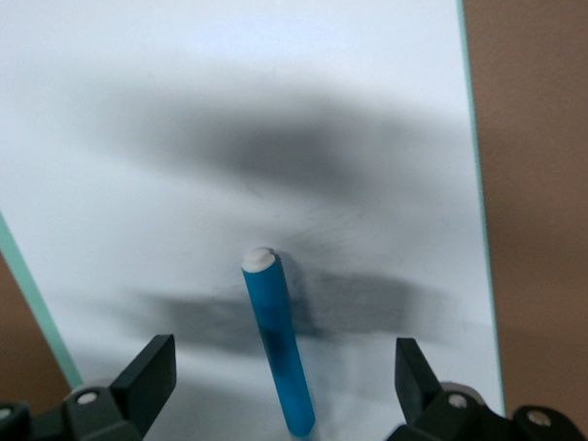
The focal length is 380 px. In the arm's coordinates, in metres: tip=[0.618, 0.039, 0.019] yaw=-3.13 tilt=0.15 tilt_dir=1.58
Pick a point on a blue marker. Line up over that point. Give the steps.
Blue marker: pixel (277, 339)
Going straight down, the gripper lands at: (289, 331)
Gap right in the picture ≈ -0.006 m
Gap up in the picture ≈ -0.003 m
Picture right, in the arm's axes = (cos(yaw), sin(yaw)) = (cos(-3.13), sin(-3.13)) = (-1.000, -0.012)
Picture up, in the arm's axes = (-sin(yaw), cos(yaw)) = (0.012, -1.000)
Move = gap right × picture right + gap up × picture up = -0.006 × (-1.000, -0.012) + (-0.003) × (0.012, -1.000) = (0.006, 0.003) m
Target = tip + move = (0.618, 0.039) + (0.006, 0.003) = (0.624, 0.042) m
Length of the move = √(0.006² + 0.003²) = 0.007 m
Already lined up (within 0.02 m)? 0.007 < 0.02, so yes
